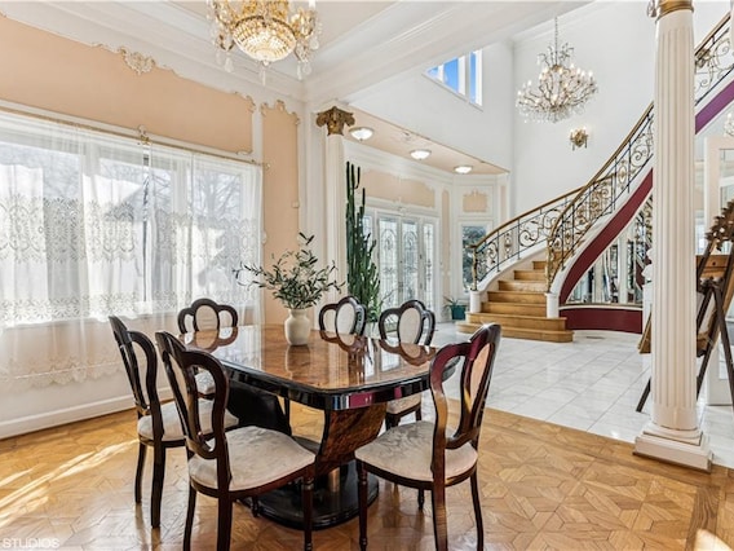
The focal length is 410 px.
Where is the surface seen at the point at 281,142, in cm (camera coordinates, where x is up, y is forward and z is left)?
(154, 483, 100)

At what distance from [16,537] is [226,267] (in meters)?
2.66

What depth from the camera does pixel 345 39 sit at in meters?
4.11

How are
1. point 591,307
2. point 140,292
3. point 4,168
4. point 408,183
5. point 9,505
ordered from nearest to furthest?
point 9,505
point 4,168
point 140,292
point 591,307
point 408,183

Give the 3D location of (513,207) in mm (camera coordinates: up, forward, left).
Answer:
(1586, 9673, -3428)

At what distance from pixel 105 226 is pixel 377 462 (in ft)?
9.92

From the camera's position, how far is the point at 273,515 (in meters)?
2.02

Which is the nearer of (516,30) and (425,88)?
(516,30)

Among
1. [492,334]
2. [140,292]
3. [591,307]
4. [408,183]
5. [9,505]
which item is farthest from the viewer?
[408,183]

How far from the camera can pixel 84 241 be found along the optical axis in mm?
3317

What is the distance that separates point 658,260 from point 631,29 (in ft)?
27.1

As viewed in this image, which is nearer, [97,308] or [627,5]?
[97,308]

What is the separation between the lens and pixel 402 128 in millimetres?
6215

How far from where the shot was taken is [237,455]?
169 centimetres

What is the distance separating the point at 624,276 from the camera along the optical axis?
6.84 m

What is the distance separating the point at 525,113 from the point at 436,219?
8.63 feet

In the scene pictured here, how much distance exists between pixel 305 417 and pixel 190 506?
170 cm

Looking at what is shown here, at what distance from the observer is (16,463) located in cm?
266

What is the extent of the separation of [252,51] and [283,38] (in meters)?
0.22

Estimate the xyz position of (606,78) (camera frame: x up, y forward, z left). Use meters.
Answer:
(4.08, 8.56, -4.97)

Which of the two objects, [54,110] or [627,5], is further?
[627,5]

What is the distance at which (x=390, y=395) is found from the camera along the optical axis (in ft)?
5.61

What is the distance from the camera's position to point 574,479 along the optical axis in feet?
7.80
